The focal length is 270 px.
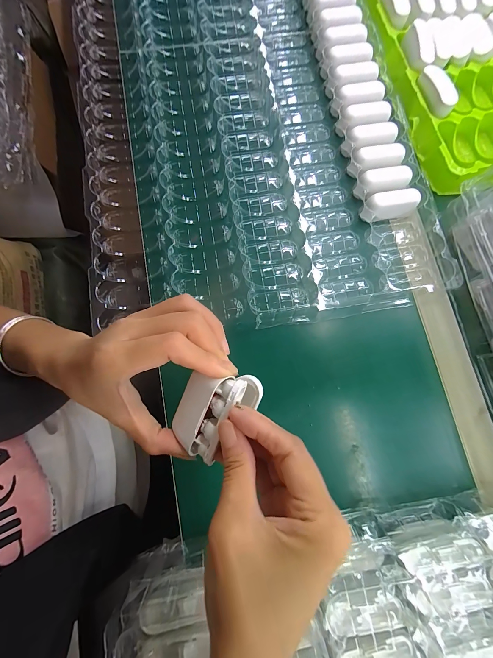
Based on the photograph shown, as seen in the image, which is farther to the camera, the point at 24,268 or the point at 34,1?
the point at 34,1

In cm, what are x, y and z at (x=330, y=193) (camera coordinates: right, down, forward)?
(10.4, -16.8, 33.6)

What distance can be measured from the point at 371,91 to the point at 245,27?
0.665 feet

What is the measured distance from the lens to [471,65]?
35.7 cm

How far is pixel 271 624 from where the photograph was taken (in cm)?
12.0

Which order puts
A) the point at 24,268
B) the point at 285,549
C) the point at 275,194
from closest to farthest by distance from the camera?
the point at 285,549 → the point at 275,194 → the point at 24,268

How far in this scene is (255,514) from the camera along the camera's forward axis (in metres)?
0.140

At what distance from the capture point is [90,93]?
332 mm

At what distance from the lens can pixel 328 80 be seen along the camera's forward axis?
0.340 metres

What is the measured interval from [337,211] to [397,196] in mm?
65

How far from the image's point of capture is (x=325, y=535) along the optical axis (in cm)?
12.8

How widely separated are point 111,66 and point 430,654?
2.279 feet

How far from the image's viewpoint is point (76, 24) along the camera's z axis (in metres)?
0.339

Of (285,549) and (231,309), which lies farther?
(231,309)

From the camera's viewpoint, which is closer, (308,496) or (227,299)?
(308,496)

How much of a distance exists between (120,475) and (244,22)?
625 mm

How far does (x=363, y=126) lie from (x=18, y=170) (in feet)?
2.503

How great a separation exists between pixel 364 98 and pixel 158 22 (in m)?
0.296

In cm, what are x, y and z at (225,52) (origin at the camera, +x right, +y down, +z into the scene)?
(-2.8, -37.4, 36.7)

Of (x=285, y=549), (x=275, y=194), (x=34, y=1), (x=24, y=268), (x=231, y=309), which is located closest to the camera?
(x=285, y=549)

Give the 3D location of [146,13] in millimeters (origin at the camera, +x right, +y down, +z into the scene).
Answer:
(-132, -417, 358)

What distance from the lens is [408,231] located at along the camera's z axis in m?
0.328

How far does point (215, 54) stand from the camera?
14.35 inches
